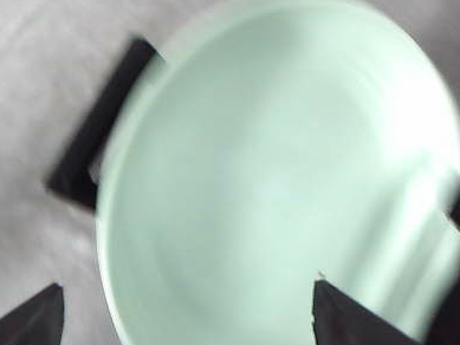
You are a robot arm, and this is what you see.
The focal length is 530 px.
[INFO] left/right shift for the green plate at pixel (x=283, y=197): right by 49 millimetres
[INFO] the green plate forward distance from tips along the gripper's axis: 143 millimetres
